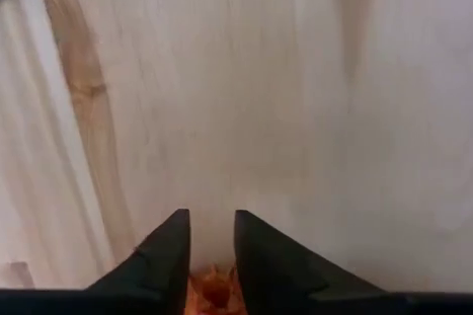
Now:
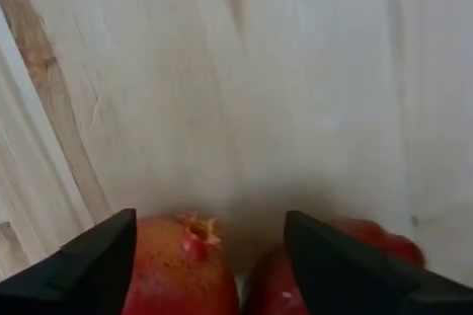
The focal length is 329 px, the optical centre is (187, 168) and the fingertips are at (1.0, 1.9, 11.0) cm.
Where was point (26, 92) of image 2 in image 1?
[65, 121]
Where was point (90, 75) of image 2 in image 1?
[144, 112]
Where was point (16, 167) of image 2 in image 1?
[42, 205]
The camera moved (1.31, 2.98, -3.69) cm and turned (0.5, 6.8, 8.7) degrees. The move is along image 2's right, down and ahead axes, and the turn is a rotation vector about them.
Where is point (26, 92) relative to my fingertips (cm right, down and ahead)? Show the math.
Match in image 1: (65, 121)
Lens distortion: small
With the camera's turn undone = (65, 121) rotated by (-0.5, -6.8, -8.7) degrees = (13, 144)
Disparity in y = 144 − 92 = 52 px
Pixels from centre = 144 − 168 = -24 px
Depth = (focal length × move down − pixels from centre × move ahead) ÷ disparity = (329 × 2.98 − (-24) × (-3.69)) ÷ 52 = (980.42 − 88.56) ÷ 52 = 891.86 ÷ 52 = 17.2 cm
Right of the camera = (x − centre x) × depth ÷ focal length = (26 − 187) × 17.2 ÷ 329 = -8.4 cm
Down from the camera = (y − centre y) × depth ÷ focal length = (92 − 168) × 17.2 ÷ 329 = -4.0 cm
Offset = (right, down, depth) − fingertips = (-8.4, -4.0, 17.2) − (1.0, 1.9, 11.0) = (-9.4, -5.9, 6.2) cm
Between the fingers? no
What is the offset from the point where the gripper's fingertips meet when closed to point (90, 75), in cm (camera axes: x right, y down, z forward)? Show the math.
Match in image 1: (144, 112)
Lens distortion: small
With the camera's turn undone = (144, 112) rotated by (-0.5, -6.8, -8.7) degrees = (96, 124)
Disparity in y = 124 − 75 = 49 px
Pixels from centre = 124 − 168 = -44 px
Depth = (focal length × move down − pixels from centre × move ahead) ÷ disparity = (329 × 2.98 − (-44) × (-3.69)) ÷ 49 = (980.42 − 162.36) ÷ 49 = 818.06 ÷ 49 = 16.7 cm
Right of the camera = (x − centre x) × depth ÷ focal length = (90 − 187) × 16.7 ÷ 329 = -4.9 cm
Down from the camera = (y − centre y) × depth ÷ focal length = (75 − 168) × 16.7 ÷ 329 = -4.7 cm
Offset = (right, down, depth) − fingertips = (-4.9, -4.7, 16.7) − (1.0, 1.9, 11.0) = (-5.9, -6.6, 5.7) cm
Between the fingers? no
